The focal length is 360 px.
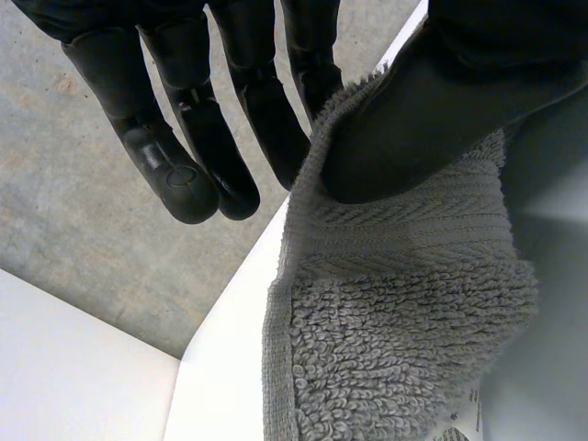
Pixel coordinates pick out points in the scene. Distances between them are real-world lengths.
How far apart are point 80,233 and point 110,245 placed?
0.173ft

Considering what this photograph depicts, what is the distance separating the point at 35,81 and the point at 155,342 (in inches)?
19.13

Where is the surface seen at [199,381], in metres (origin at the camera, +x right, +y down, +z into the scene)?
(-0.127, 0.212, 0.481)

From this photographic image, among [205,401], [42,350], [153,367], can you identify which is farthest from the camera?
[153,367]

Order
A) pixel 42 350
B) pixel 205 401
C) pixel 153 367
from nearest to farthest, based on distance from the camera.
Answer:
pixel 205 401, pixel 42 350, pixel 153 367

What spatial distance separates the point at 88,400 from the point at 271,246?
0.322m

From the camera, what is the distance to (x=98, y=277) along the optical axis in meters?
0.638

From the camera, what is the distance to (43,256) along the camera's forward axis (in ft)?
2.018

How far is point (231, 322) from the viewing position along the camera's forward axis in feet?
1.681

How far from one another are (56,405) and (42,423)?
0.028m

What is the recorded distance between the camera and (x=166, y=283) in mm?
661

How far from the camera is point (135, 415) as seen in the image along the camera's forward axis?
0.496 metres

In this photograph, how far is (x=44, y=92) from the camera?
571mm

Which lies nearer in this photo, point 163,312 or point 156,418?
point 156,418

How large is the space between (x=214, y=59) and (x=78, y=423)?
567 millimetres

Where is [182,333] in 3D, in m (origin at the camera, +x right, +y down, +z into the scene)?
(-0.214, 0.210, 0.683)

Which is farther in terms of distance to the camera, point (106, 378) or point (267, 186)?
point (267, 186)

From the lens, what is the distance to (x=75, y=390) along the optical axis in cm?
47.9

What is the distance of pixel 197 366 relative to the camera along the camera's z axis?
20.98 inches

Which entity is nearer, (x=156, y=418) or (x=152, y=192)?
(x=156, y=418)

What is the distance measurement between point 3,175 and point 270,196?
439 mm

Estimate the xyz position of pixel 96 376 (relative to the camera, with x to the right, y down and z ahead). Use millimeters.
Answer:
(-289, 222, 519)

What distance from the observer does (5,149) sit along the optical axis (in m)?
0.576
